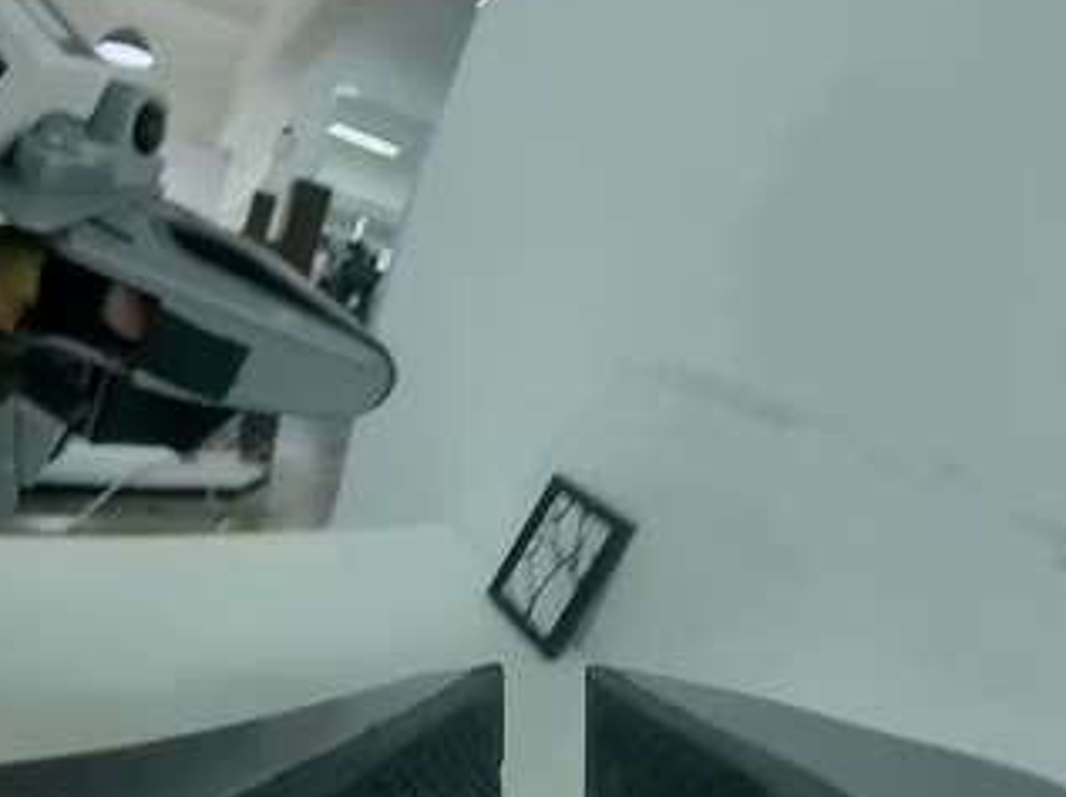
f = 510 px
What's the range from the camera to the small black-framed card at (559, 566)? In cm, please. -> 47.6 cm
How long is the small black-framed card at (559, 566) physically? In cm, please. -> 14.7 cm
